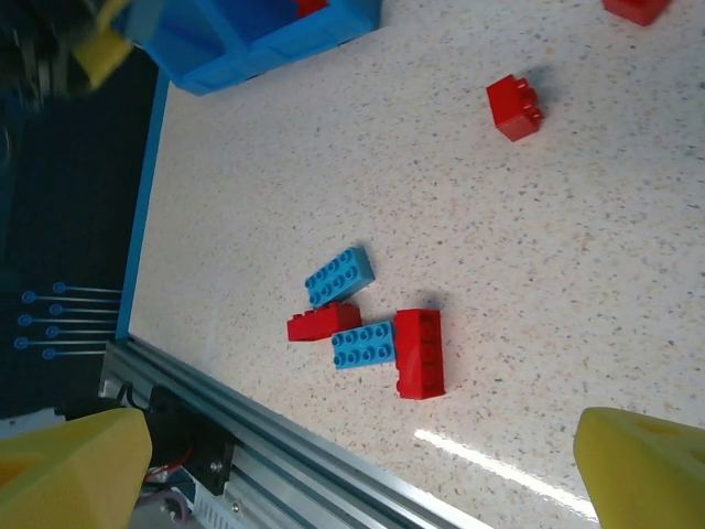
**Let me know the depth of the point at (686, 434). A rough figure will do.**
I'd estimate 7 centimetres.

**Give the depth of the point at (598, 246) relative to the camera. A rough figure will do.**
Roughly 26 centimetres.

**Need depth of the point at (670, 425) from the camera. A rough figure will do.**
8 centimetres, roughly.

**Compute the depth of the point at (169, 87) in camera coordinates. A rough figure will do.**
Depth: 72 centimetres.

